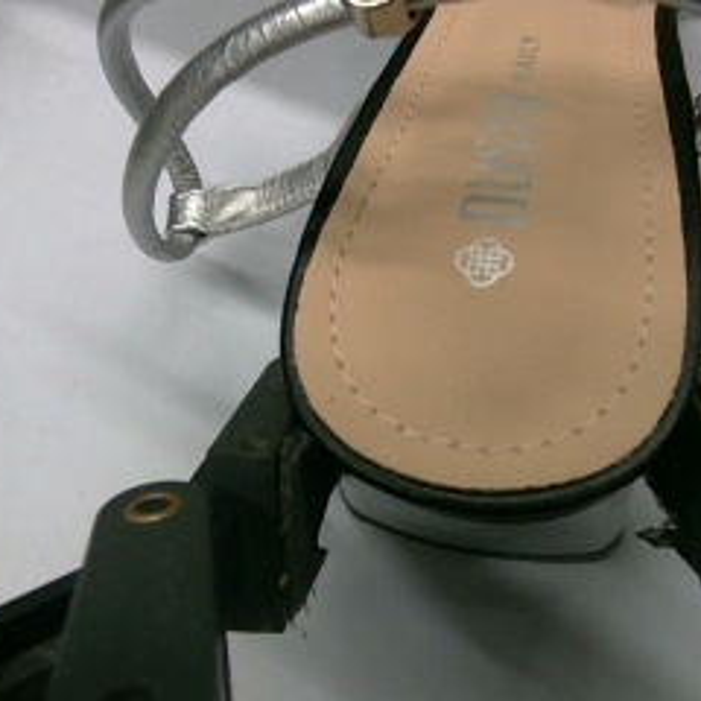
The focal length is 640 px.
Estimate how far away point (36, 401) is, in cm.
12.9
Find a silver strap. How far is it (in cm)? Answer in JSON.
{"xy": [217, 211], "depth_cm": 13.0}
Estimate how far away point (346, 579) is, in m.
0.11
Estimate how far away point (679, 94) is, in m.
0.09
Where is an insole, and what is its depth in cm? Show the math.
Pixel: (492, 296)
Endpoints: (316, 245), (682, 245)
Size in pixels = 682 - 316 = 366 px
True size: about 4.5 cm
Depth = focal length * true size / size in pixels = 640 * 4.5 / 366 = 7.9 cm
